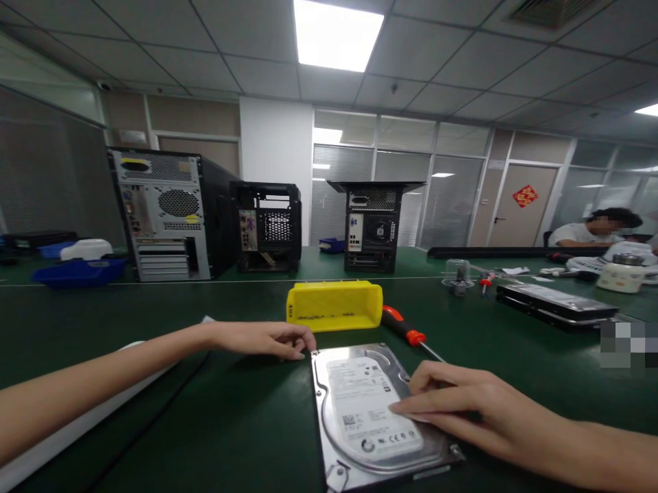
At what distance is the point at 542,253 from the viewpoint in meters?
1.064

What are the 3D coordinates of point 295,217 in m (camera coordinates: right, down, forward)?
(-0.099, -0.119, 0.669)

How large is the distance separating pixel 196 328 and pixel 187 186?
1.619 ft

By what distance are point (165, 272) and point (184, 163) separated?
37.6 centimetres

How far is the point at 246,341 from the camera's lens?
23.7cm

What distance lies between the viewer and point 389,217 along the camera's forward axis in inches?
25.21

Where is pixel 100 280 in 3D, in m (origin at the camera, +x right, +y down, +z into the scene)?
(-0.561, 0.111, 0.574)

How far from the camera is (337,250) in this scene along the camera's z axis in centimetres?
99.6

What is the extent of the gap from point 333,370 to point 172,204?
1.970ft

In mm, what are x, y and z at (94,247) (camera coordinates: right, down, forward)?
(-817, 4, 814)

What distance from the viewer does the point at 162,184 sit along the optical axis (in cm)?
54.6

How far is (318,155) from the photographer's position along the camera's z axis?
351.7cm

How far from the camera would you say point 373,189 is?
0.631 m

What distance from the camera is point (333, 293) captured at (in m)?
0.377

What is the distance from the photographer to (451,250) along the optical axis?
94.1 centimetres
